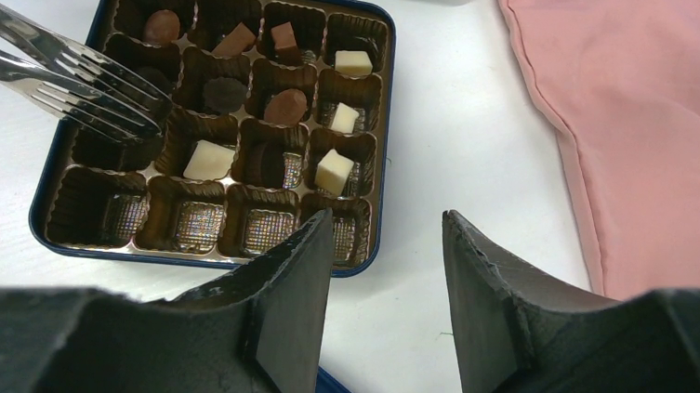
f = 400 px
[request] If the photo were flipped horizontally, which side would the tray near <118, 207> be on, right or left?
[A] left
[B] right
[reply] [B]
[request] Say the tray near <118, 207> is blown leftward. Does it drift toward the middle or the edge of the image?
[A] the middle
[B] the edge
[reply] [B]
